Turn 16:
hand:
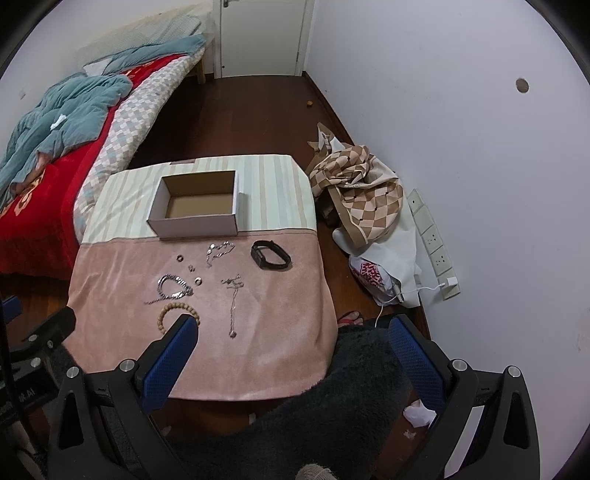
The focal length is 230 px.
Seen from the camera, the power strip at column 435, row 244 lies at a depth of 732 mm.
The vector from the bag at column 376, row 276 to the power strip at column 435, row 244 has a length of 267 mm.
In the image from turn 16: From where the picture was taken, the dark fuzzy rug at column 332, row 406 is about 261 mm away.
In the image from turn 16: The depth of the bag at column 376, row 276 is 751 mm.
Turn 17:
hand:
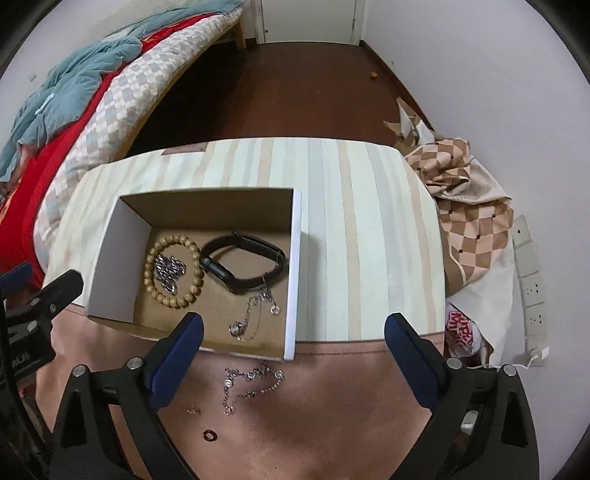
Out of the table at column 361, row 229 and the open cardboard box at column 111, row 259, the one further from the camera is the table.
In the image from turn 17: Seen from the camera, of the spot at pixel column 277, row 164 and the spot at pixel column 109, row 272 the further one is the spot at pixel column 277, row 164.
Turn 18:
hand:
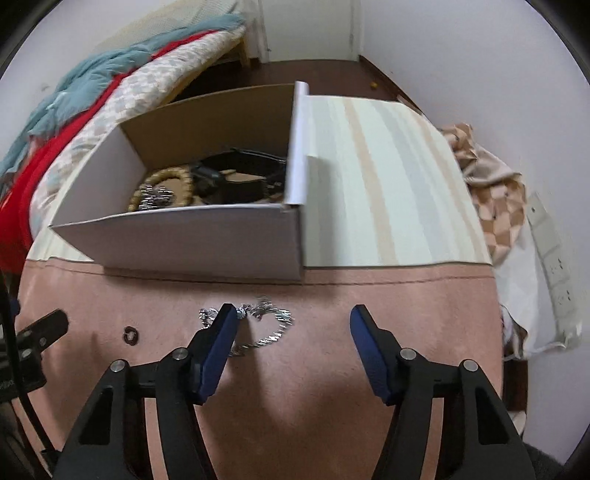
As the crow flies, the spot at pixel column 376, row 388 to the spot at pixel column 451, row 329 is 83 mm.
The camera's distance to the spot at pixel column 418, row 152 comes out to 187 mm.
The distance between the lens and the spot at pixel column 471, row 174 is 448 mm.
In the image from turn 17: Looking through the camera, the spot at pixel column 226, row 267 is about 216 mm away.
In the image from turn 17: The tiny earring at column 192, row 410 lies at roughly 166 mm from the camera.
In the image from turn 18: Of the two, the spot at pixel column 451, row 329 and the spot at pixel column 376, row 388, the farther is the spot at pixel column 451, row 329.
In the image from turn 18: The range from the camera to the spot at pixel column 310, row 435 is 95 mm.
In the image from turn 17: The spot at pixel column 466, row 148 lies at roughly 457 mm from the camera.
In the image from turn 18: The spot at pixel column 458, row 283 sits 128 mm from the camera.
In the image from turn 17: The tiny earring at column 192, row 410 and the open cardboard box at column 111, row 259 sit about 166 mm from each other.
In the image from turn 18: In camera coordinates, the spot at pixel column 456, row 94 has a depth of 592 mm.
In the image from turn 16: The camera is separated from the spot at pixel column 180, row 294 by 387 mm.
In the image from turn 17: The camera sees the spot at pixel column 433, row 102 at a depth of 767 mm.
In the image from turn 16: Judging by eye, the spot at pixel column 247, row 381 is 335 mm from the camera.
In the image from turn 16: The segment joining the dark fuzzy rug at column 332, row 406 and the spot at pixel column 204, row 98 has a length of 2177 mm.
